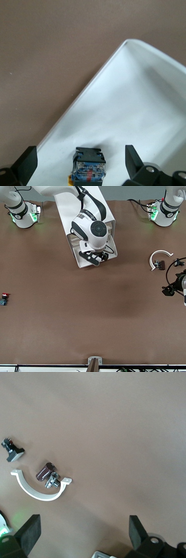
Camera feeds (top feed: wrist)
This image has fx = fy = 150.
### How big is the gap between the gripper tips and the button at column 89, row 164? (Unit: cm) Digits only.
2.0

